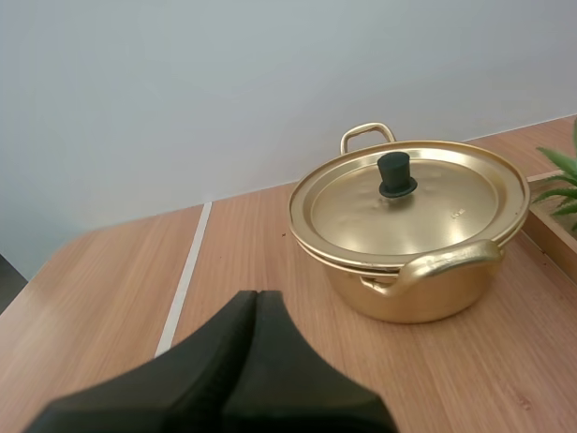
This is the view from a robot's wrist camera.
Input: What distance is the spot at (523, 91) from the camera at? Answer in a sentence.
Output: In this image, the depth of the spot at (523, 91) is roughly 0.428 m.
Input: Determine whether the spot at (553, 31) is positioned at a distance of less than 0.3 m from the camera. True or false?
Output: False.
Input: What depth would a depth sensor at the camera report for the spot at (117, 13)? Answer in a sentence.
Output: From the viewpoint of this photo, the spot at (117, 13) is 0.375 m away.
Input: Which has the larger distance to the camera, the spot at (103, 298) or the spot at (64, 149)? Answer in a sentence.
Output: Of the pair the spot at (103, 298) and the spot at (64, 149), the one farther out is the spot at (64, 149).
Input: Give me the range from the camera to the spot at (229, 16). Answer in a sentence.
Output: The picture puts the spot at (229, 16) at a depth of 0.376 m.
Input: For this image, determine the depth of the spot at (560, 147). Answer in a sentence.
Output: The spot at (560, 147) is at a depth of 0.393 m.
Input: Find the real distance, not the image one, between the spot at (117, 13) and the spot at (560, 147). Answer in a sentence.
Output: Going straight from the spot at (117, 13) to the spot at (560, 147) covers 0.497 m.
